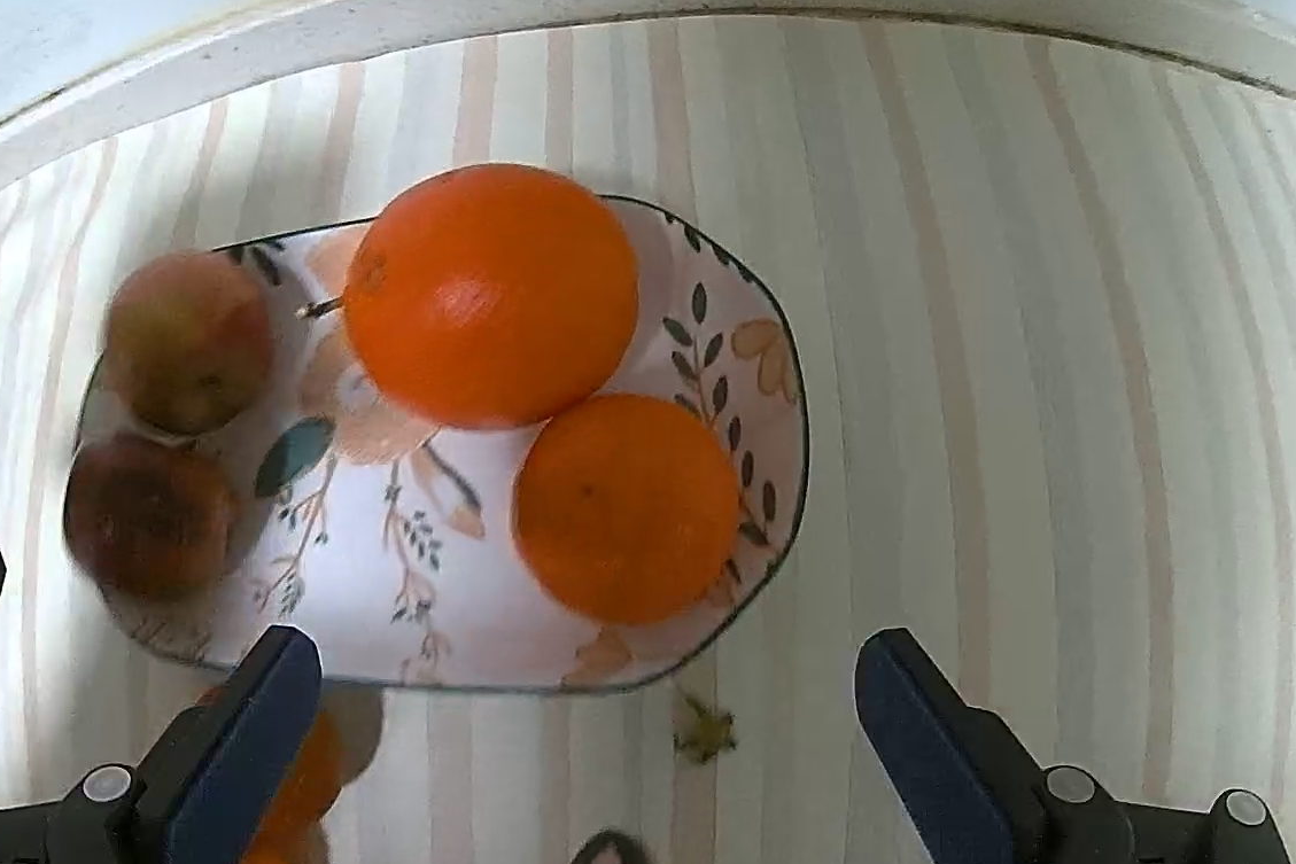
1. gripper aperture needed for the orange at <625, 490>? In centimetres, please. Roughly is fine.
6 centimetres wide.
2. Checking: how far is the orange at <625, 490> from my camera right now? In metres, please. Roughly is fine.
0.17 metres or so.
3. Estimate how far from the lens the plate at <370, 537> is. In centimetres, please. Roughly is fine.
It's roughly 23 centimetres from the lens.
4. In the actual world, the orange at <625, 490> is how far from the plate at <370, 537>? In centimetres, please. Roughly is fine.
roughly 10 centimetres
